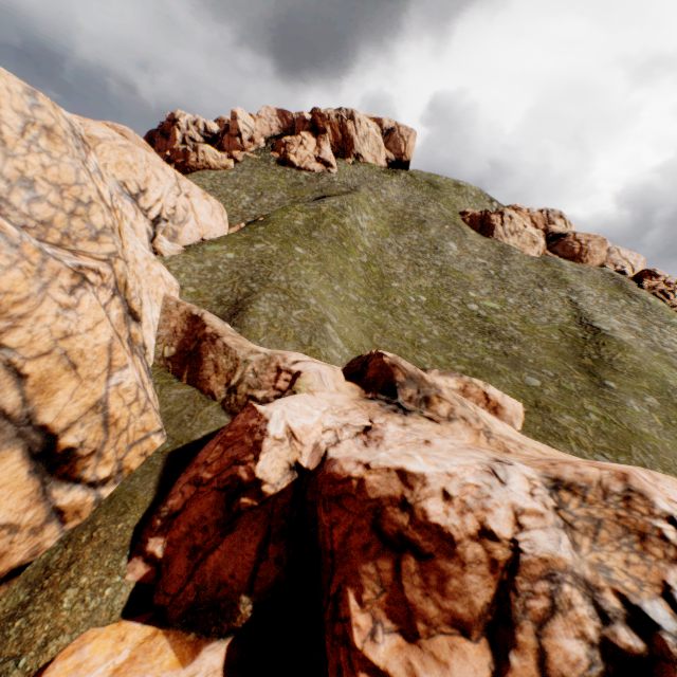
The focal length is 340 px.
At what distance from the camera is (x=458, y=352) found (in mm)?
29906

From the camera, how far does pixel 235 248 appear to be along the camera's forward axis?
3178 centimetres

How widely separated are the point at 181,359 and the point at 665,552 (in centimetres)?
2182

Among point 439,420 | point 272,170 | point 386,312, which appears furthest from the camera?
point 272,170

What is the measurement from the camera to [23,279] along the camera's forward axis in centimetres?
900

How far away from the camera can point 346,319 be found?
2794 centimetres

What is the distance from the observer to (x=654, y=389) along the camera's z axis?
27.0 m

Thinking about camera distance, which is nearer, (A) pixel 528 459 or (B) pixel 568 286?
(A) pixel 528 459

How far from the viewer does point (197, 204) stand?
111 ft

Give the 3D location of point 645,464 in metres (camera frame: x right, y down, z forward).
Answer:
(18.09, 7.44, 19.92)

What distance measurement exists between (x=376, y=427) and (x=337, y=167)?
70.4 meters

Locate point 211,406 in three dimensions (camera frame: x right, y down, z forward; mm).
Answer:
(-6802, 3641, 18062)

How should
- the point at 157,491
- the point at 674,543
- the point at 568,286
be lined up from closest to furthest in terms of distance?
1. the point at 674,543
2. the point at 157,491
3. the point at 568,286

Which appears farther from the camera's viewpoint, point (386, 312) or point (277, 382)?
point (386, 312)

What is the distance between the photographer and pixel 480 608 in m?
8.33

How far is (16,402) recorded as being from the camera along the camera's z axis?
9375 millimetres

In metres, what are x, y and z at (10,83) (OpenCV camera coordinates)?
(-9.84, -7.65, 10.14)

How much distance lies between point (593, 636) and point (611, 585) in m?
1.42

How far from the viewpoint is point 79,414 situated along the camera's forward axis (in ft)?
37.6

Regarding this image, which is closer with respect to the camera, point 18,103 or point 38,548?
point 18,103

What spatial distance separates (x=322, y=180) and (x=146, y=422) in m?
64.1

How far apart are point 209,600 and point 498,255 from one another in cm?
5642

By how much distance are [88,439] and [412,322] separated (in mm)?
26998
